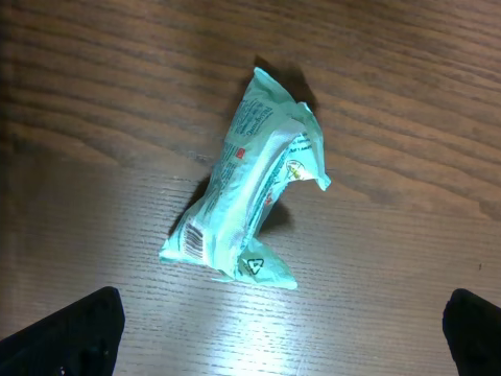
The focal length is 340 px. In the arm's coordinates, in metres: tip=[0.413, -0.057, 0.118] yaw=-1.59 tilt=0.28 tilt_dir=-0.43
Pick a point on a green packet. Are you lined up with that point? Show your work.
Green packet: at (272, 147)
Going straight down, the gripper lands at: (261, 223)
Gap right in the picture ≈ 0.005 m
Gap up in the picture ≈ 0.039 m
Picture right, in the arm's axes = (cos(yaw), sin(yaw)) = (cos(-1.59), sin(-1.59)) = (-0.019, -1.000)
Picture up, in the arm's axes = (-sin(yaw), cos(yaw)) = (1.000, -0.019)
Move = gap right × picture right + gap up × picture up = 0.005 × (-0.019, -1.000) + 0.039 × (1.000, -0.019) = (0.039, -0.006) m
New position = tip + move = (0.413, -0.057) + (0.039, -0.006) = (0.452, -0.063) m
Length of the move = √(0.039² + (-0.006)²) = 0.039 m
Lined up (within 0.02 m)? 0.039 ≥ 0.02, so no
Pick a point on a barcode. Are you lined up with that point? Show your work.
Barcode: at (193, 234)
Going straight down, the gripper lands at: (261, 223)
Gap right in the picture ≈ -0.036 m
Gap up in the picture ≈ -0.008 m
Picture right, in the arm's axes = (cos(yaw), sin(yaw)) = (cos(-1.59), sin(-1.59)) = (-0.019, -1.000)
Picture up, in the arm's axes = (-sin(yaw), cos(yaw)) = (1.000, -0.019)
Move = gap right × picture right + gap up × picture up = -0.036 × (-0.019, -1.000) + (-0.008) × (1.000, -0.019) = (-0.007, 0.036) m
New position = tip + move = (0.413, -0.057) + (-0.007, 0.036) = (0.406, -0.021) m
Length of the move = √((-0.007)² + 0.036²) = 0.037 m
Lined up (within 0.02 m)? 0.037 ≥ 0.02, so no
